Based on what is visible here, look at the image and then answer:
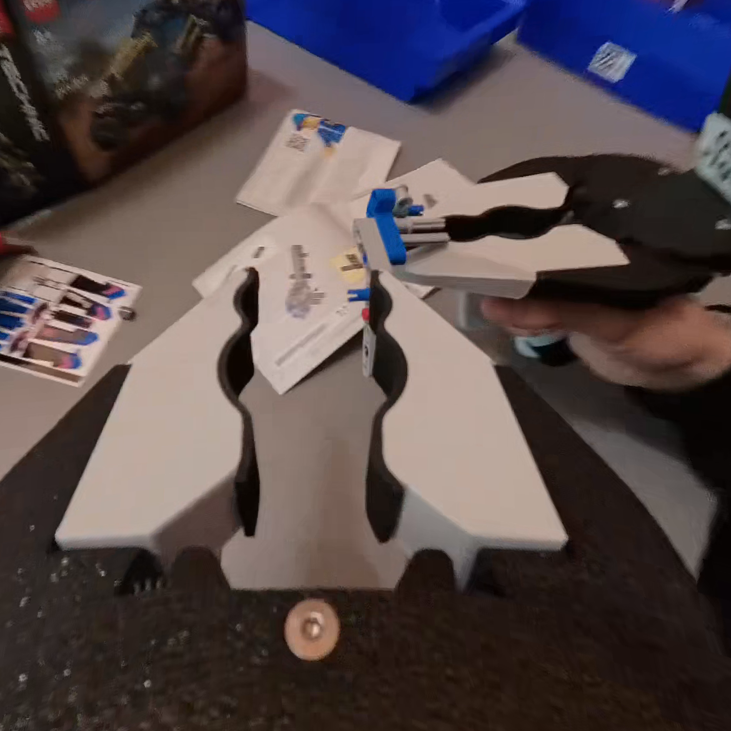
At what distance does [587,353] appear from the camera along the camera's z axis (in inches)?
10.29

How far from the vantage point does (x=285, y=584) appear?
0.744 ft

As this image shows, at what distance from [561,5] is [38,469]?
72.7cm

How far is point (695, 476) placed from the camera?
296mm

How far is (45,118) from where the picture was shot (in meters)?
0.252

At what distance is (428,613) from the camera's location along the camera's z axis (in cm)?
5.6

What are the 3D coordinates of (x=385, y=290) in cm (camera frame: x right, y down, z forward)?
(0.5, -2.1, 12.2)

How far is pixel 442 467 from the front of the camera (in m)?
0.077

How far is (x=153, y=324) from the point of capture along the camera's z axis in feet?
0.900

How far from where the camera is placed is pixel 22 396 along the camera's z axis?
0.237m

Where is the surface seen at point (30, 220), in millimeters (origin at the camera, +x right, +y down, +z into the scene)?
(-245, -106, 290)

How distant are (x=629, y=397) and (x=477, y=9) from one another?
1.585 feet

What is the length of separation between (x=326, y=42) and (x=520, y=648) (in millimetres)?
539

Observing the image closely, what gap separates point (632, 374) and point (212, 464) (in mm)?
240

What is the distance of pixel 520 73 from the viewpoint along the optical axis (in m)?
0.518

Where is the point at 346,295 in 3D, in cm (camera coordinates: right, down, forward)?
(-1.5, -4.8, 28.8)
